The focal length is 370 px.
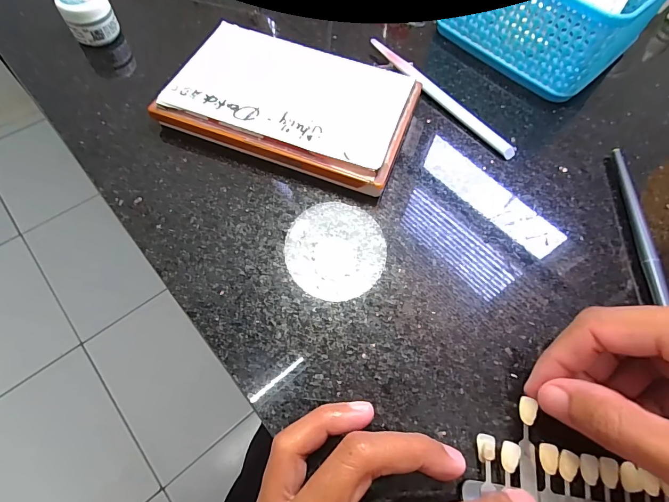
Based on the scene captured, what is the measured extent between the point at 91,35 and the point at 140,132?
9.6cm

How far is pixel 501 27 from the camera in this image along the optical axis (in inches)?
10.55

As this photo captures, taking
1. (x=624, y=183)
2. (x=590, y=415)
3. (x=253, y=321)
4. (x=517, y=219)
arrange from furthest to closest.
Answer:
(x=517, y=219), (x=624, y=183), (x=253, y=321), (x=590, y=415)

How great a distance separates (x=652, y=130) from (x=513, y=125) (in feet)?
0.340

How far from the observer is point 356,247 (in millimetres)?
210

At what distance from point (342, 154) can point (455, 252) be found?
0.284 ft

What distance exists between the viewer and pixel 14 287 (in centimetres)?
101.2

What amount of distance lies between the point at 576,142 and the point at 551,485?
0.218 metres

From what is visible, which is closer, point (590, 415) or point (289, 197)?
point (590, 415)

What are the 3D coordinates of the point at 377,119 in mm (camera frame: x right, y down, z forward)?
(27, -82, 229)

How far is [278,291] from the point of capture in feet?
0.639

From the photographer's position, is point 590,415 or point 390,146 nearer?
point 590,415

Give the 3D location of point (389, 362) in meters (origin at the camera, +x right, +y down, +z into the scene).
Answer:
(0.027, 0.055, 0.181)

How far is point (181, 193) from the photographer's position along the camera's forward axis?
0.719ft

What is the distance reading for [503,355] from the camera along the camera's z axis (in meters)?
0.186

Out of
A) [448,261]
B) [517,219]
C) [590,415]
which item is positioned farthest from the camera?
[517,219]

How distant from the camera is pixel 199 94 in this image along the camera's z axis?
23.0 cm

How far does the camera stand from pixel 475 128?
254 millimetres

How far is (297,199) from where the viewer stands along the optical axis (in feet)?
0.732

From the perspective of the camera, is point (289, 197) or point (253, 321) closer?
point (253, 321)

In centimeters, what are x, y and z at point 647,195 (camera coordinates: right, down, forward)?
(20.2, -3.6, 23.7)

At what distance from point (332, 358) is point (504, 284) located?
0.104m

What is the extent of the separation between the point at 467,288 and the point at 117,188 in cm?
21.1
